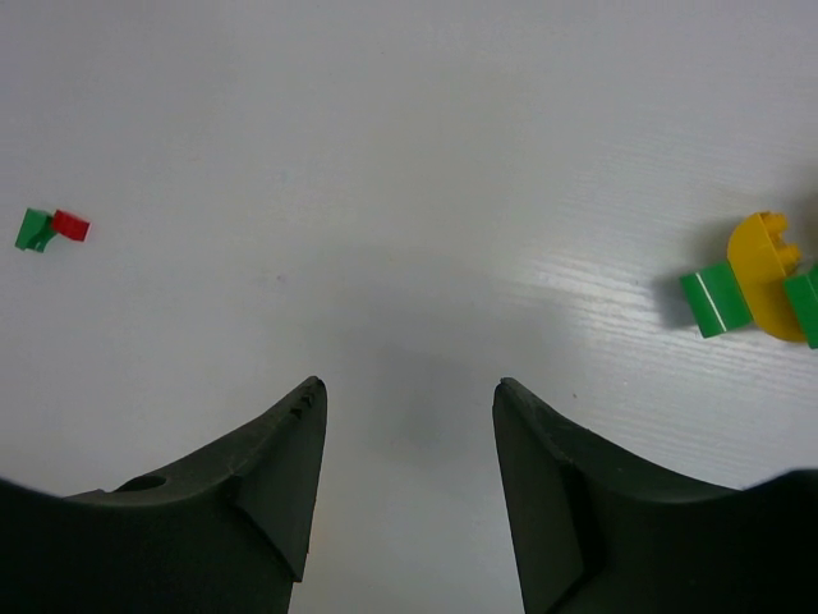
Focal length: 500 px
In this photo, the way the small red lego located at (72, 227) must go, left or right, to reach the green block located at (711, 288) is right.
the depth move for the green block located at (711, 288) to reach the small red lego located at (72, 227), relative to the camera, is farther
